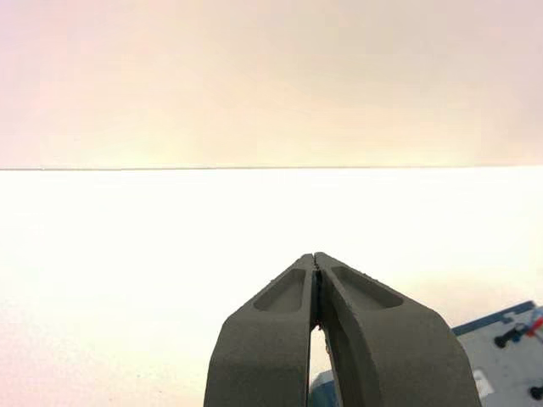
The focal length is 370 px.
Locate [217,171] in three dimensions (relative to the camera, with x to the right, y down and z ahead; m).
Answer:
(-0.092, -0.055, 0.640)

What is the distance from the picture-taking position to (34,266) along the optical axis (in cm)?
48.6

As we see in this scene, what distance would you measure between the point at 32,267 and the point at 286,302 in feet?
1.646

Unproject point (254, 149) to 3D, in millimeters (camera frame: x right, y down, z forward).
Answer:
(-27, -91, 625)

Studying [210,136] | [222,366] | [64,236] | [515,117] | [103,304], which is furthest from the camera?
[515,117]

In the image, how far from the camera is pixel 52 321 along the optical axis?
442 millimetres

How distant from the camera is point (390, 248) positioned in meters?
0.576

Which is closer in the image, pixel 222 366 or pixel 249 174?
pixel 222 366

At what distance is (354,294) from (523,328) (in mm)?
428

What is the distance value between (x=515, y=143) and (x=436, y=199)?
8.73 inches

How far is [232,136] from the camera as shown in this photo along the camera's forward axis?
0.598 m

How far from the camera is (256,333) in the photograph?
0.078 metres

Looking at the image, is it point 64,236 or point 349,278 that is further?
point 64,236

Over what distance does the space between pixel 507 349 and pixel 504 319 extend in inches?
1.52

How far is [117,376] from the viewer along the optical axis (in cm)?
41.0

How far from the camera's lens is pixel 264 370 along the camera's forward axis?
7.0 centimetres

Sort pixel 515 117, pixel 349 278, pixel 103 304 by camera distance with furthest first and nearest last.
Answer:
pixel 515 117 → pixel 103 304 → pixel 349 278

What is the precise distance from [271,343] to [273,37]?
48.3cm

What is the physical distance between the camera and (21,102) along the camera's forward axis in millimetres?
508

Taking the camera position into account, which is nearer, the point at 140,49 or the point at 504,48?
the point at 140,49

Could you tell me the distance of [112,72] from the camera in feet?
1.620

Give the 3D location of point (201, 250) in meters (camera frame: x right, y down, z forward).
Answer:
(-0.099, 0.068, 0.532)

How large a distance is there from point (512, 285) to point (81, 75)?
697mm
